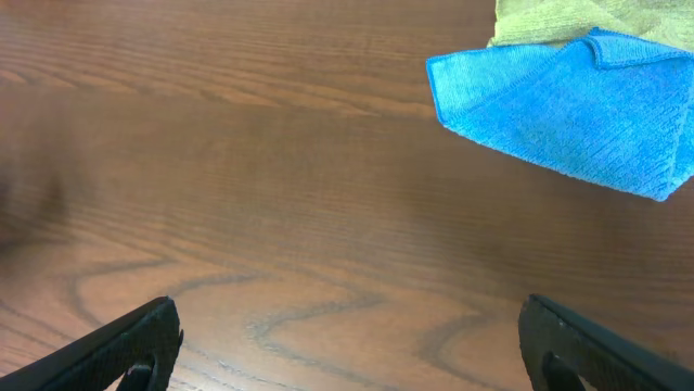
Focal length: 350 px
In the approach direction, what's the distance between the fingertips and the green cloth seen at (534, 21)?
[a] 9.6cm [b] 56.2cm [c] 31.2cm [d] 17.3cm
[c] 31.2cm
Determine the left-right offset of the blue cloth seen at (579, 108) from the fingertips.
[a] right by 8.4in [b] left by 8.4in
[a] right by 8.4in
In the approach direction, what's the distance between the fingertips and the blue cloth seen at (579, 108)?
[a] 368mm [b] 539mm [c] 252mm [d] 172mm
[c] 252mm
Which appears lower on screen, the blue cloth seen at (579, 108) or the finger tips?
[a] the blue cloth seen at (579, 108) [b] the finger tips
[b] the finger tips
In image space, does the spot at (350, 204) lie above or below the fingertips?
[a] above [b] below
[a] above
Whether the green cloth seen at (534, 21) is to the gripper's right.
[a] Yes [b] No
[a] Yes
